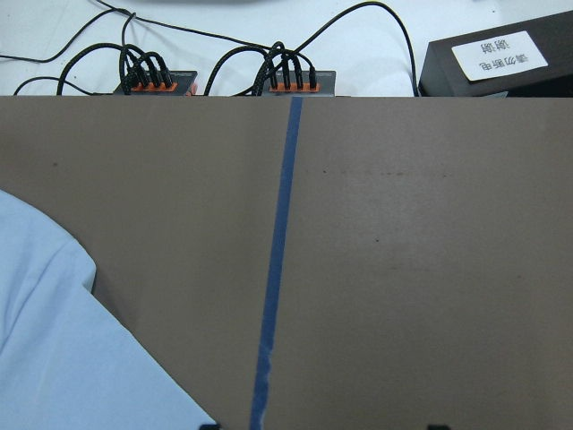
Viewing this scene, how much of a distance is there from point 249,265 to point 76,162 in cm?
19.5

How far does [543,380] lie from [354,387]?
12.1 cm

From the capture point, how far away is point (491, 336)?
11.01 inches

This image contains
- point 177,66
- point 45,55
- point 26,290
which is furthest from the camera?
point 45,55

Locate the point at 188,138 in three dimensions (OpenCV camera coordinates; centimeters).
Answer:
(-9.0, -6.8, 37.7)

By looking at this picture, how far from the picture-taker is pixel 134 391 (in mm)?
290

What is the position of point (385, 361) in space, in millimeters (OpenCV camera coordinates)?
(66, 100, 281)

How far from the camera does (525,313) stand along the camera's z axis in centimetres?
28.3

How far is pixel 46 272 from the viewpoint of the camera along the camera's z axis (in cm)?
33.0

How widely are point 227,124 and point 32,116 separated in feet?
0.657

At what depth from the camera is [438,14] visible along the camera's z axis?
0.546 m

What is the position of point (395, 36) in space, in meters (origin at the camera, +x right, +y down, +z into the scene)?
(0.140, -0.231, 0.538)

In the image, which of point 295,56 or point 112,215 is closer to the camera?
point 112,215

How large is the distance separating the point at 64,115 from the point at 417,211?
0.343 meters

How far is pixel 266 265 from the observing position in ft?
1.045

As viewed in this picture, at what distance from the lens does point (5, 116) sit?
412 mm

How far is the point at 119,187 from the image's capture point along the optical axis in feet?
1.192

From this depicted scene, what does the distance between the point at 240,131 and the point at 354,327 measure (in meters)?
0.197

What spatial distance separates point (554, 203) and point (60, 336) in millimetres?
385

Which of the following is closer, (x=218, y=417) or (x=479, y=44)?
(x=218, y=417)

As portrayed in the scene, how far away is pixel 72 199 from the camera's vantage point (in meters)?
0.364

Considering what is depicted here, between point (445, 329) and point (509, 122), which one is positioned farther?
point (509, 122)

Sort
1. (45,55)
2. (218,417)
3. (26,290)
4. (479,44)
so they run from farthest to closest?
(45,55) → (479,44) → (26,290) → (218,417)
